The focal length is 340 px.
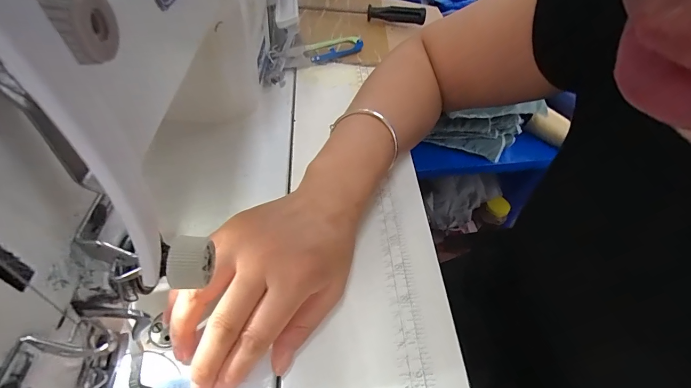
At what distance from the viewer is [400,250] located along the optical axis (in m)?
0.284

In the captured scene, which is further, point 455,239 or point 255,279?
point 455,239

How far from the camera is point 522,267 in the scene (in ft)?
1.326

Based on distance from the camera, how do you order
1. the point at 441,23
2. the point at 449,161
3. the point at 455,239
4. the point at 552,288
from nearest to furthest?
the point at 441,23, the point at 552,288, the point at 455,239, the point at 449,161

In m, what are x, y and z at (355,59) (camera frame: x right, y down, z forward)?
(0.014, -0.177, 0.453)

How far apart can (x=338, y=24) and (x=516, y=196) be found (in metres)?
0.723

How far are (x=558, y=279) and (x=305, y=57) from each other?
0.396 m

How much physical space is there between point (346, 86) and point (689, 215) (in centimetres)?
37.7

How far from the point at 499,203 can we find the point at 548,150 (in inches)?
13.70

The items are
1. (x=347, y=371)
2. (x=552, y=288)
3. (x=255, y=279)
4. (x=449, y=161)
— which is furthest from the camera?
(x=449, y=161)

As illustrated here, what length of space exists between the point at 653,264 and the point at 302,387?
14.38 inches

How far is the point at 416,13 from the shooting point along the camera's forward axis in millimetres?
502

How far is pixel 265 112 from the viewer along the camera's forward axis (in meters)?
0.381

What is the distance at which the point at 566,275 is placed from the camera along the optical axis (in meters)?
0.382

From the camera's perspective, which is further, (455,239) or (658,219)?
(455,239)

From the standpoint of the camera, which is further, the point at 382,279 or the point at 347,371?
the point at 382,279

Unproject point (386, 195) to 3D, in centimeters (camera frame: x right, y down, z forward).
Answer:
(3.9, 0.2, 32.0)

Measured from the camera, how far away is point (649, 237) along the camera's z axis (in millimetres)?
353

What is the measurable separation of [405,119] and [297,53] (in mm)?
192

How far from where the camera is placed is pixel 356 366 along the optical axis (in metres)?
0.226

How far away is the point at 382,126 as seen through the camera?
0.290 meters

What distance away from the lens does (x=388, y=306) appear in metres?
0.253

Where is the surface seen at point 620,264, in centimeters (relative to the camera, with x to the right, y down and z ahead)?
(29.0, 7.4, 36.1)
